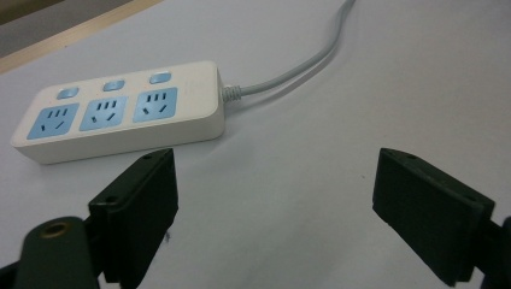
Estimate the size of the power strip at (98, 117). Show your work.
Real size ≈ 16.7 cm
Edge pixels: (16, 130), (221, 98)
Apparent size = √((221 - 16)² + (130 - 98)²) = 207 px
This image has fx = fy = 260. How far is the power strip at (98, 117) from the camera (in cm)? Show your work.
Depth = focal length × real size / apparent size = 260 × 16.7 / 207 = 21.0 cm
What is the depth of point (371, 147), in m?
0.203
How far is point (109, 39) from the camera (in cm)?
33.7
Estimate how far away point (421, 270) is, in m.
0.150
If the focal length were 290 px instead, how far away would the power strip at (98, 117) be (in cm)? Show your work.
Depth = focal length × real size / apparent size = 290 × 16.7 / 207 = 23.4 cm
